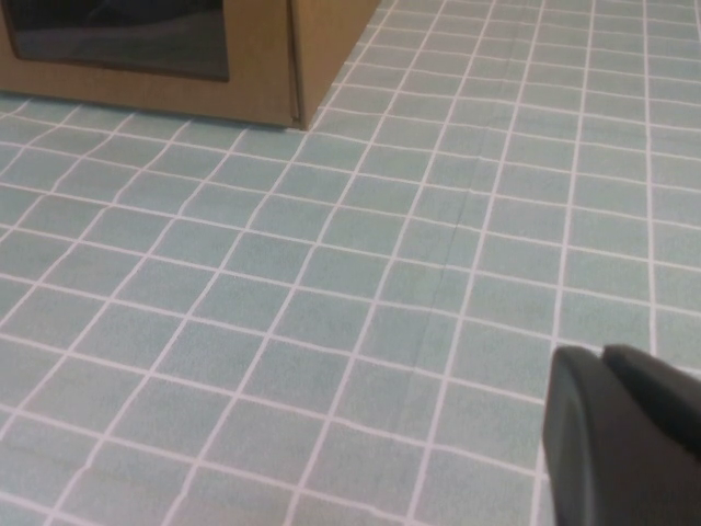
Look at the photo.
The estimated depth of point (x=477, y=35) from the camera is 24.2 in.
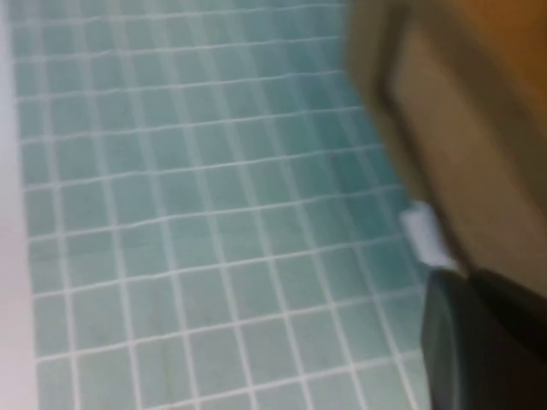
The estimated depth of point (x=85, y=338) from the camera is 14.5 in.
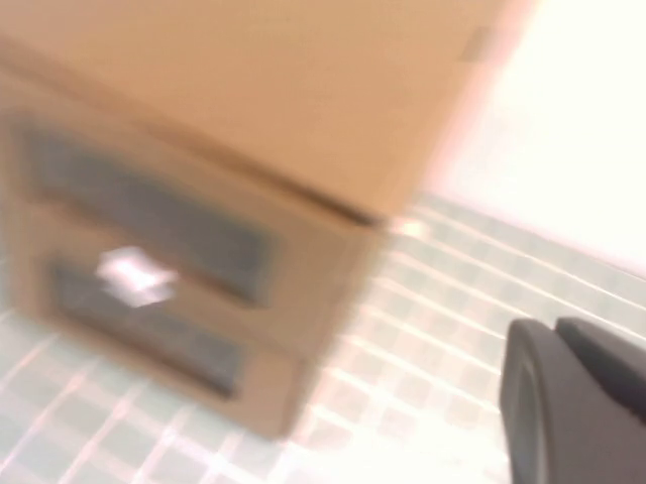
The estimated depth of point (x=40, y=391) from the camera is 20.4 in.
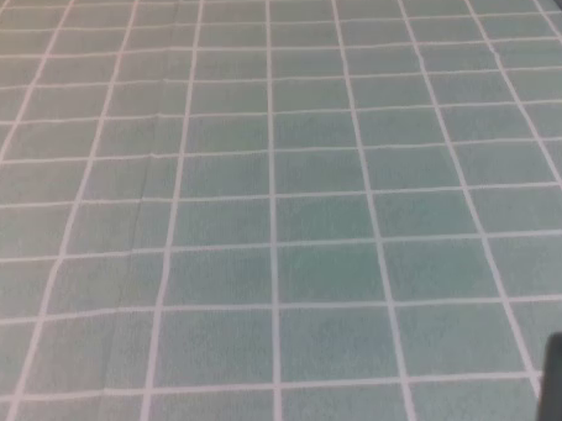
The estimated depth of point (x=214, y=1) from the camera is 21.8 in.
